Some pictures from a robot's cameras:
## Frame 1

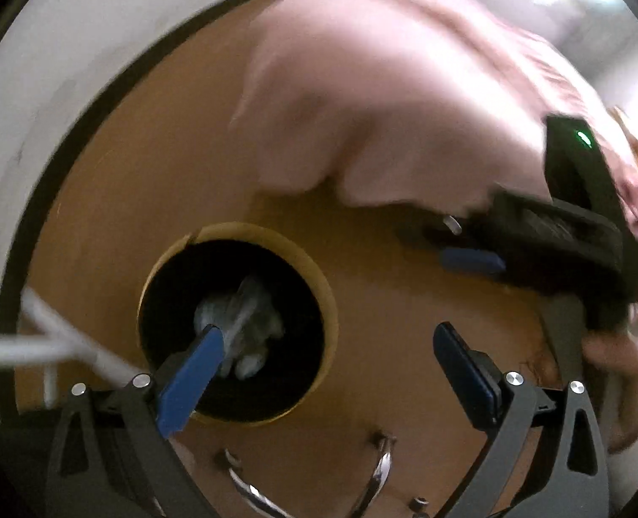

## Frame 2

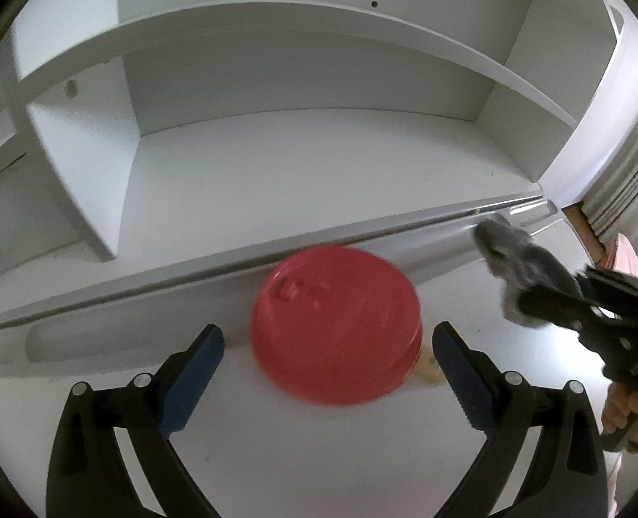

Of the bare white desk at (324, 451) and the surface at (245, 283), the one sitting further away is the surface at (245, 283).
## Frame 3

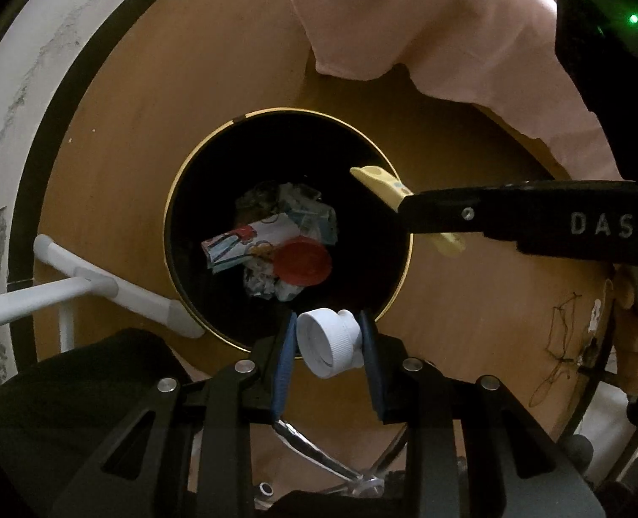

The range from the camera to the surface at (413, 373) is 6.6 cm.
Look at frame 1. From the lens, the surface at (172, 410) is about 6.2 cm away.
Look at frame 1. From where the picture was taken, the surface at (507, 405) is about 5.4 cm away.
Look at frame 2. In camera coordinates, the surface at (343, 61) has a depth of 20.1 cm.
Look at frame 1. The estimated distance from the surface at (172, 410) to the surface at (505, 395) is 10.6 cm.
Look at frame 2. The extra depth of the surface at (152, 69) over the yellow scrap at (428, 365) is 2.7 cm.
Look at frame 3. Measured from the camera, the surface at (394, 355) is 8.0 cm away.
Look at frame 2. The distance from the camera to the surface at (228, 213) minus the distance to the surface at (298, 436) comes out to 5.3 cm.
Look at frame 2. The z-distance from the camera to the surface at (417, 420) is 9.7 cm.
